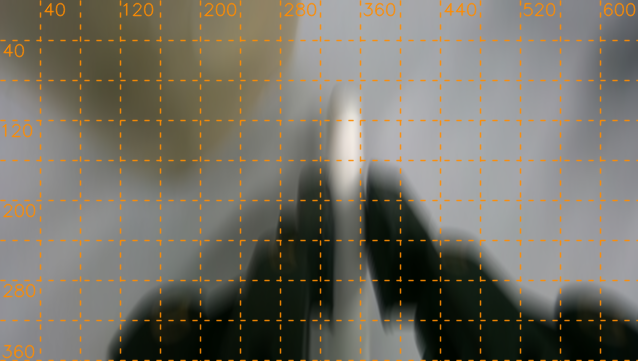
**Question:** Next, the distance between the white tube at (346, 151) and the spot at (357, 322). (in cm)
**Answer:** 4.5 cm

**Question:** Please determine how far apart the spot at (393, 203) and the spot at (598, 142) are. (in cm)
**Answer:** 14.1 cm

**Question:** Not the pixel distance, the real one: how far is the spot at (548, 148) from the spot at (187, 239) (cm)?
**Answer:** 16.2 cm

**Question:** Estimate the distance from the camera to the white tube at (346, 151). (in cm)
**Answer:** 9.2 cm

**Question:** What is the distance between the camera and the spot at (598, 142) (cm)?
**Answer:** 15.6 cm

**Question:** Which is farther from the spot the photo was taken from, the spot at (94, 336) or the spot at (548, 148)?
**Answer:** The spot at (548, 148)

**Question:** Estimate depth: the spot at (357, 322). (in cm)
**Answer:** 8.3 cm

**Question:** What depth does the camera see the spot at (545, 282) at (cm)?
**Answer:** 13.2 cm

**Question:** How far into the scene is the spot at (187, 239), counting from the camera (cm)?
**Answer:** 11.7 cm

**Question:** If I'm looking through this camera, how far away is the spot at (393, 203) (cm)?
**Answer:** 8.1 cm

